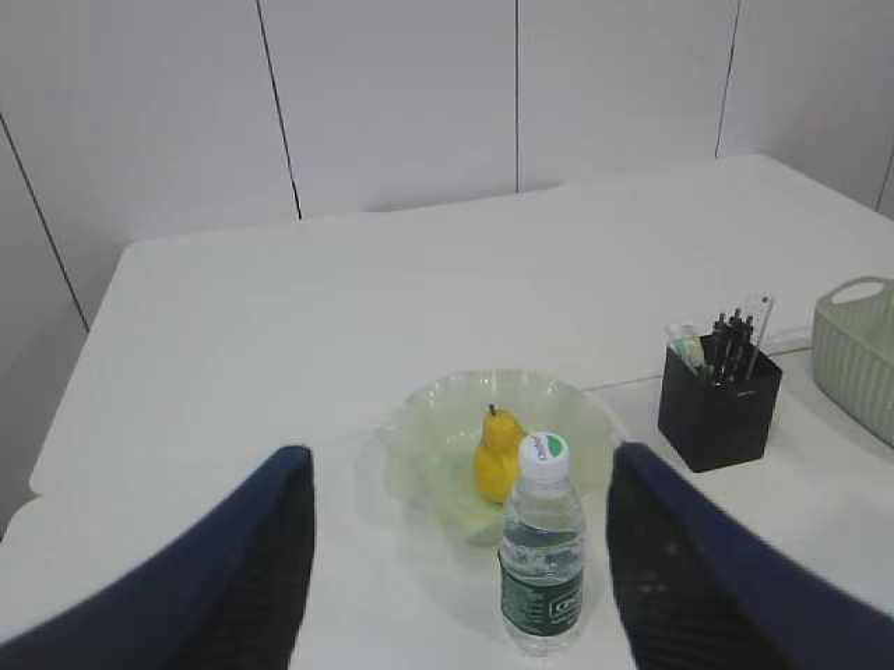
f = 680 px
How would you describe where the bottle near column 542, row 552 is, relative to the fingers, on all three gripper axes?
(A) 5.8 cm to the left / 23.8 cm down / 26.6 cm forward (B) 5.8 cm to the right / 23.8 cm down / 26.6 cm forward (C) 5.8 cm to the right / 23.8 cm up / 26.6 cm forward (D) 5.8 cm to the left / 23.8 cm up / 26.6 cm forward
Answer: (B)
